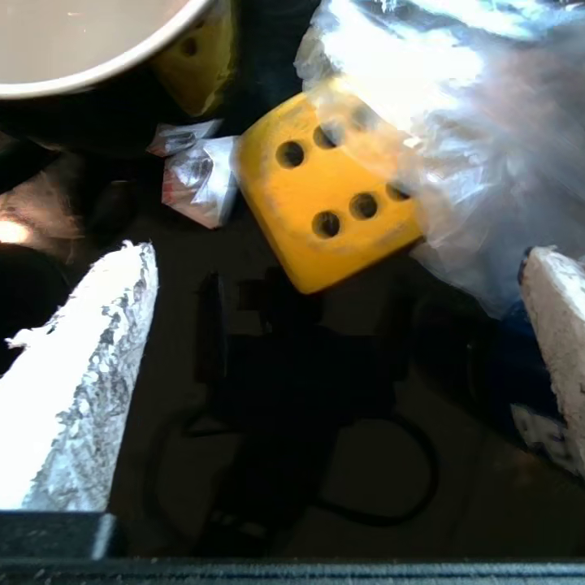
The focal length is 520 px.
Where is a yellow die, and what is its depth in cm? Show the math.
Location: (327, 194)
Opposite edges: (258, 224), (363, 164)
Size in pixels = √((363 - 258)² + (224 - 164)²) = 121 px
Physical size ≈ 3.5 cm
Distance from the camera = focal length · physical size / size in pixels = 520 · 3.5 / 121 = 15.0 cm
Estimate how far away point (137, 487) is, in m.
0.194
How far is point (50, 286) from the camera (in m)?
0.198
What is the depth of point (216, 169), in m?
0.188
